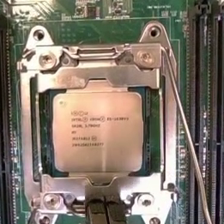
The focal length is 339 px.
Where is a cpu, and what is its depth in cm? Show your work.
Location: (97, 129)
Edges: (51, 130), (142, 130)
Size in the image = 142 - 51 = 91 px
True size ~ 4.4 cm
Depth = focal length * true size / size in the image = 339 * 4.4 / 91 = 16.4 cm
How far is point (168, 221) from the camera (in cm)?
17.1
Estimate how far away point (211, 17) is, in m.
0.156
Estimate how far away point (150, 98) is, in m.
0.161
